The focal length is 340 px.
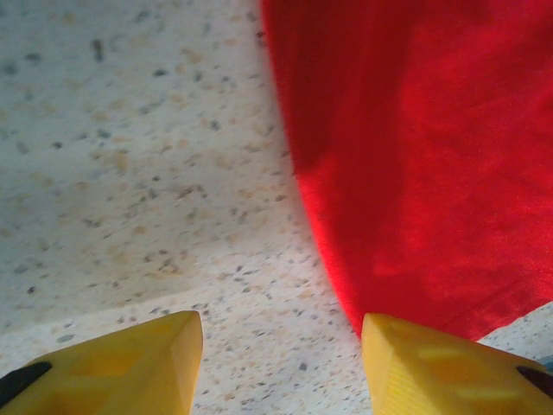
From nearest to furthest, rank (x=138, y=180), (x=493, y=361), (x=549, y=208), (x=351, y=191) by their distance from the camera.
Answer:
(x=493, y=361) < (x=138, y=180) < (x=351, y=191) < (x=549, y=208)

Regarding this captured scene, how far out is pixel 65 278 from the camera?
91 millimetres

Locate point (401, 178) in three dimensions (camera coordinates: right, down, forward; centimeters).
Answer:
(4.1, -0.9, 10.9)

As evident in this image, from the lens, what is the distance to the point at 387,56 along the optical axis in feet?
0.29

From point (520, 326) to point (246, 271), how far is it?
0.545 feet

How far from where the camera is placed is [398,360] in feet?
0.22

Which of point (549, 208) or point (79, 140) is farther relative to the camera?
point (549, 208)

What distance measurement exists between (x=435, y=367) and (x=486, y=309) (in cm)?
11.2

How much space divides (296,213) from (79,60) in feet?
0.22

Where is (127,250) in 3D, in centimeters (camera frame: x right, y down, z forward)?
(-4.1, 1.2, 9.3)

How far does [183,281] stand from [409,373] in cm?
6.8

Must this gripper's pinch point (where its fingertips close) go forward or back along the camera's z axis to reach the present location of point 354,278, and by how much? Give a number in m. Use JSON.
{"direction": "forward", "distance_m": 0.030}

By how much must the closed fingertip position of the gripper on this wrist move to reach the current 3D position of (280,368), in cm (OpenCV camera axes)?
(0.0, 3.2, 4.4)

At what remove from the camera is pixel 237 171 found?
9.1 centimetres

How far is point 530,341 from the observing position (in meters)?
0.19

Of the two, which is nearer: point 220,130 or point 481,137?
point 220,130

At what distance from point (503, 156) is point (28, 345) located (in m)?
0.17

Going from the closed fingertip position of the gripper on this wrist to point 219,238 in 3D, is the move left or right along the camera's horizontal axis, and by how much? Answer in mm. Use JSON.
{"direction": "left", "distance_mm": 18}

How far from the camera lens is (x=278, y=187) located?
9.8 cm

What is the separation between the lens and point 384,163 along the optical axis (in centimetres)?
10.4

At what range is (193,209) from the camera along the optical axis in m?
0.09

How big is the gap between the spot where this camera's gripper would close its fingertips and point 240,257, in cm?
2.6

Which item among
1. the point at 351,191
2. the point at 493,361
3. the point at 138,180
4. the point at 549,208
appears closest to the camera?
the point at 493,361

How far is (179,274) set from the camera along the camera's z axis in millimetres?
102

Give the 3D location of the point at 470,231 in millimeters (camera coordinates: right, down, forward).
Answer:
(77, 10, 132)

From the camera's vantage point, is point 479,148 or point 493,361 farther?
point 479,148

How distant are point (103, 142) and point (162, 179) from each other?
0.02 meters
